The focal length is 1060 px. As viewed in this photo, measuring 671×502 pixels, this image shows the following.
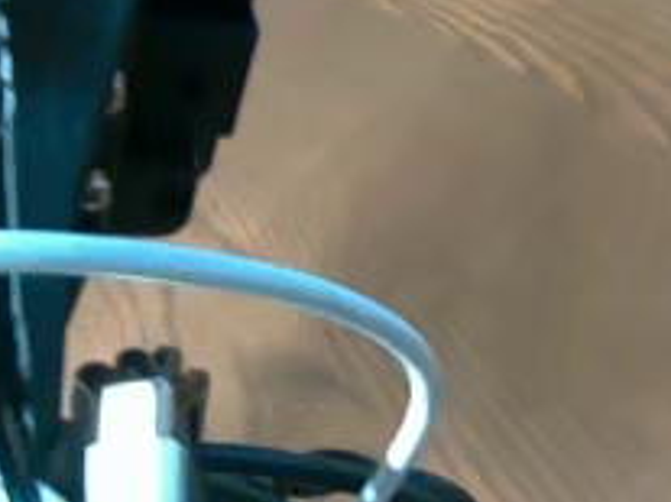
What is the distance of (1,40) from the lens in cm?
14.9

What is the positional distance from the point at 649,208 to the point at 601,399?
100 mm

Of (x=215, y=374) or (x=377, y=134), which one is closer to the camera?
(x=215, y=374)

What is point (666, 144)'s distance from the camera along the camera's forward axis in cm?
47.5

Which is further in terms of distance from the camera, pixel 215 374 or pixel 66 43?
pixel 215 374

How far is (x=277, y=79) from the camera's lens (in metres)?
0.778

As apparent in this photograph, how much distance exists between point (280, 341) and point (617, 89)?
0.708 ft

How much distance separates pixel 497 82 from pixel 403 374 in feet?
0.661

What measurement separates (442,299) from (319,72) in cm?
29.0

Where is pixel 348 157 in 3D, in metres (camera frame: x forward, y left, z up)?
(0.641, -0.010, 0.056)

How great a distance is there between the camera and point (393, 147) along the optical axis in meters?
0.619

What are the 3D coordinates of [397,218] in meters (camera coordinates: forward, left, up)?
(0.567, -0.035, 0.017)

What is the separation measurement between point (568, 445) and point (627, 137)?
0.561 ft

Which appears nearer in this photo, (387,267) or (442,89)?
(387,267)

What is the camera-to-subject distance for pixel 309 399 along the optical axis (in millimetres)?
509

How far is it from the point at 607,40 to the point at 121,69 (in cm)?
44.5

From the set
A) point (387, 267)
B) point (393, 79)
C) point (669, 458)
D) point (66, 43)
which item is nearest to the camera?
point (66, 43)

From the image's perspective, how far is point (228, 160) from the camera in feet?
2.413

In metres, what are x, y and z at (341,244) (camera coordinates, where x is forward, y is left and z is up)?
(0.581, -0.006, 0.003)

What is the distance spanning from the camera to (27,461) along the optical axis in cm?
13.3

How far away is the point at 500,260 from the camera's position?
19.31 inches

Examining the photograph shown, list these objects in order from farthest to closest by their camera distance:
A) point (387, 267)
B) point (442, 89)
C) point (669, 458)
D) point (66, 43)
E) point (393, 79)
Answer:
point (393, 79)
point (442, 89)
point (387, 267)
point (669, 458)
point (66, 43)

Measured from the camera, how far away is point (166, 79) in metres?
0.193
